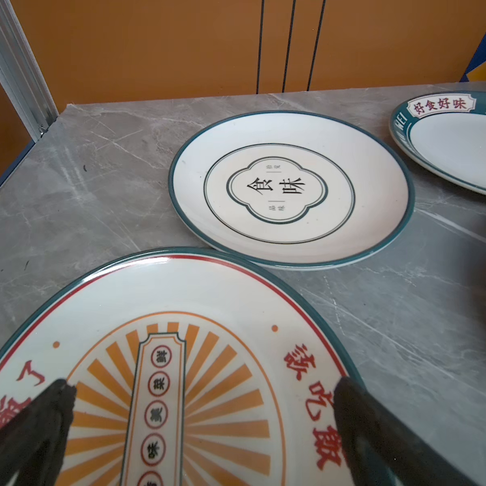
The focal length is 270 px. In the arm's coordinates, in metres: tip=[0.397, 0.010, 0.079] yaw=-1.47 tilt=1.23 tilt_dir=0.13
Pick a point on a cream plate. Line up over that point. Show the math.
Cream plate: at (203, 361)
Where the gripper would land: (209, 434)
Offset right in the image ≈ -0.003 m
Offset up in the image ≈ 0.033 m
Image right, in the arm's axes = (cos(yaw), sin(yaw)) = (cos(-1.47), sin(-1.47)) = (0.101, -0.995)
Image up, in the arm's axes = (-sin(yaw), cos(yaw)) = (0.995, 0.101)
Move = offset right × image right + offset up × image up = -0.003 × (0.101, -0.995) + 0.033 × (0.995, 0.101) = (0.033, 0.006) m
New position = tip + move = (0.397, 0.010) + (0.033, 0.006) = (0.430, 0.016) m
Length of the move = √(0.033² + 0.006²) = 0.034 m
Lined up before moving (within 0.02 m)? 0.034 ≥ 0.02, so no
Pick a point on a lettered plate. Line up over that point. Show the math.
Lettered plate: at (292, 191)
Where the gripper would land: (209, 434)
Offset right in the image ≈ 0.080 m
Offset up in the image ≈ 0.172 m
Image right, in the arm's axes = (cos(yaw), sin(yaw)) = (cos(-1.47), sin(-1.47)) = (0.101, -0.995)
Image up, in the arm's axes = (-sin(yaw), cos(yaw)) = (0.995, 0.101)
Move = offset right × image right + offset up × image up = 0.080 × (0.101, -0.995) + 0.172 × (0.995, 0.101) = (0.179, -0.062) m
New position = tip + move = (0.397, 0.010) + (0.179, -0.062) = (0.576, -0.052) m
Length of the move = √(0.179² + (-0.062)²) = 0.189 m
Lined up before moving (within 0.02 m)? 0.189 ≥ 0.02, so no
